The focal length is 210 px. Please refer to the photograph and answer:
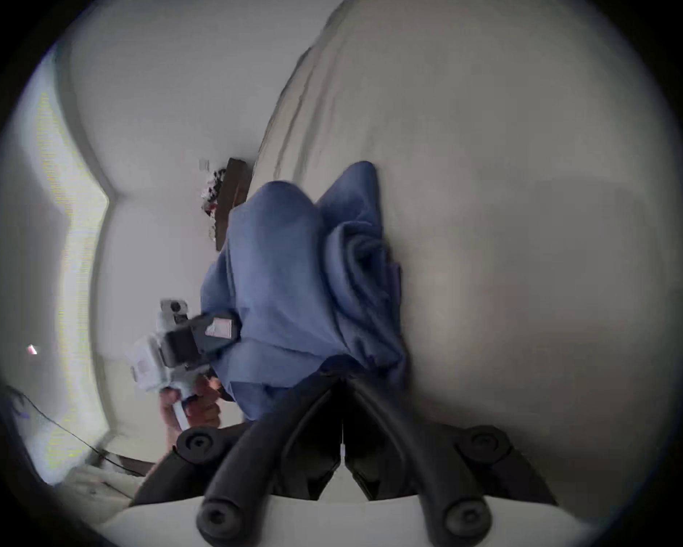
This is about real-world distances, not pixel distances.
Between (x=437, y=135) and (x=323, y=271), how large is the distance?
0.295 ft

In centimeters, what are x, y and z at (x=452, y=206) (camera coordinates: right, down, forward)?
(4.2, -2.6, 6.9)

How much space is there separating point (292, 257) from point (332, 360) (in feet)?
0.209

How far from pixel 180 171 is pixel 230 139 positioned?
730mm

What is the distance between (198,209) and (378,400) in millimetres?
2681

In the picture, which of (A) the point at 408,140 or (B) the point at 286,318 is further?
(B) the point at 286,318

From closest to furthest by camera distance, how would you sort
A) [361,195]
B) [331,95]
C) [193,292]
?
1. [361,195]
2. [331,95]
3. [193,292]

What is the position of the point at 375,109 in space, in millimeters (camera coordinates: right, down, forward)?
(24, -118, 117)

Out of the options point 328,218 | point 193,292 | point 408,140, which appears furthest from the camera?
point 193,292

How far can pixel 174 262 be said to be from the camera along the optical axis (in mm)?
1849

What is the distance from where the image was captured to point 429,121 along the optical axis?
0.077 m

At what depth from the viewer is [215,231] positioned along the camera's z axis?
1.586 m

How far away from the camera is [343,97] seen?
0.164 meters

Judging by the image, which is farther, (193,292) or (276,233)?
(193,292)

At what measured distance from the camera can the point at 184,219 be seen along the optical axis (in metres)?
1.901

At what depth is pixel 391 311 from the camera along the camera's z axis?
0.322 feet

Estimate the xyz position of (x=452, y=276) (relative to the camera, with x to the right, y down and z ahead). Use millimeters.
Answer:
(40, 1, 68)

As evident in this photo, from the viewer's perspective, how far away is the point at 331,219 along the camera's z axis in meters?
0.136

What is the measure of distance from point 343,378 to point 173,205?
9.079 ft

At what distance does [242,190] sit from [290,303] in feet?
5.739

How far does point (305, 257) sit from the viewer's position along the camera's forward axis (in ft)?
0.370

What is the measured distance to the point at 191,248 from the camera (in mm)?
1960

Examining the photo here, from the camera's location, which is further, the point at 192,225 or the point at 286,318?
the point at 192,225
